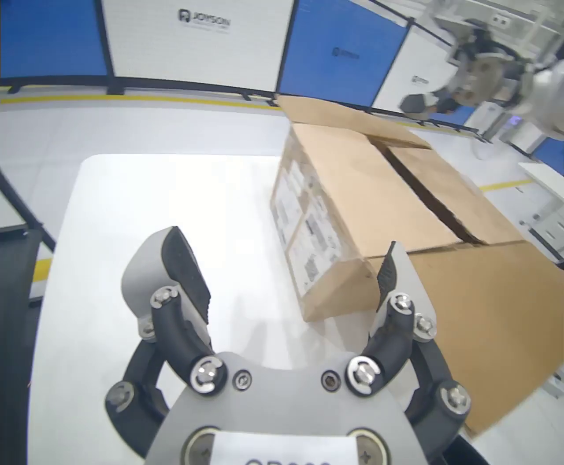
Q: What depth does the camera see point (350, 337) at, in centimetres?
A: 29.5 centimetres from the camera.
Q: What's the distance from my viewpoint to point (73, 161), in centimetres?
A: Point (73, 161) sits about 111.8 centimetres away.
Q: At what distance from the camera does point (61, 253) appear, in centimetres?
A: Its depth is about 25.8 centimetres.
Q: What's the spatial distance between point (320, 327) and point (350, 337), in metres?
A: Estimated: 0.047 metres.
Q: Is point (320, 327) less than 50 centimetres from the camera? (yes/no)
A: Yes.
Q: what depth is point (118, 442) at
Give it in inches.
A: Close to 6.6 inches.
